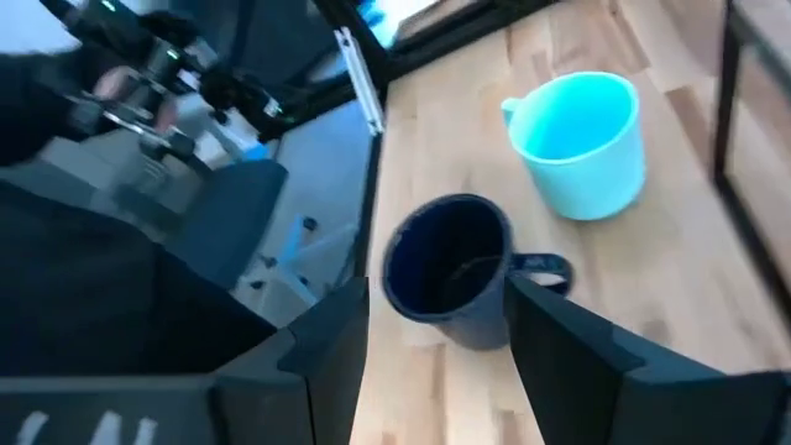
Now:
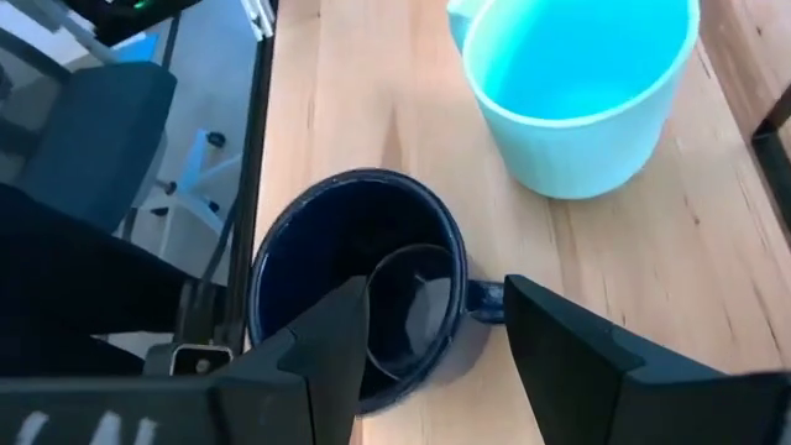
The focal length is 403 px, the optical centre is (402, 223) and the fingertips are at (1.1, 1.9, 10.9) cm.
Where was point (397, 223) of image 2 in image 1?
[474, 237]
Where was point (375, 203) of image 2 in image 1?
[461, 223]
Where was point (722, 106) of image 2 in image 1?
[690, 159]
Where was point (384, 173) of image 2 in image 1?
[470, 196]
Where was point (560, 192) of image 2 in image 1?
[580, 215]
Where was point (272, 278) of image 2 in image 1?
[392, 282]
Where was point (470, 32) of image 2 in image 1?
[513, 118]
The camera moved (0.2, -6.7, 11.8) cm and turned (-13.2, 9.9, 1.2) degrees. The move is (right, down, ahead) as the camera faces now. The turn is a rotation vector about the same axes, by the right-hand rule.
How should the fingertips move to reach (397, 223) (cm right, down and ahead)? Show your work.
In image 1: (474, 237)
Lens distortion: small
With the camera's turn undone = (474, 237) rotated by (13.2, -9.9, -1.2) degrees = (403, 143)
Disparity in y = 143 − 223 = -80 px
Pixels from centre = 143 − 223 = -80 px
Depth = (focal length × move down − pixels from centre × move ahead) / disparity = (403 × (-6.7) − (-80) × 11.8) / (-80) = (-2700.1 − (-944)) / (-80) = -1756.1 / (-80) = 22.0 cm
Right of the camera = (x − centre x) × depth / focal length = (397 − 402) × 22.0 / 403 = -0.3 cm
Down from the camera = (y − centre y) × depth / focal length = (223 − 223) × 22.0 / 403 = 0.0 cm
Offset = (right, down, depth) − fingertips = (-0.3, 0.0, 22.0) − (1.1, 1.9, 10.9) = (-1.4, -1.9, 11.1) cm
Between the fingers? no
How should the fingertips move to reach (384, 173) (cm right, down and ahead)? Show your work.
In image 1: (470, 196)
Lens distortion: small
With the camera's turn undone = (470, 196) rotated by (13.2, -9.9, -1.2) degrees = (399, 100)
Disparity in y = 100 − 173 = -73 px
Pixels from centre = 100 − 223 = -123 px
Depth = (focal length × move down − pixels from centre × move ahead) / disparity = (403 × (-6.7) − (-123) × 11.8) / (-73) = (-2700.1 − (-1451.4)) / (-73) = -1248.7 / (-73) = 17.1 cm
Right of the camera = (x − centre x) × depth / focal length = (384 − 402) × 17.1 / 403 = -0.8 cm
Down from the camera = (y − centre y) × depth / focal length = (173 − 223) × 17.1 / 403 = -2.1 cm
Offset = (right, down, depth) − fingertips = (-0.8, -2.1, 17.1) − (1.1, 1.9, 10.9) = (-1.9, -4.0, 6.2) cm
Between the fingers? no
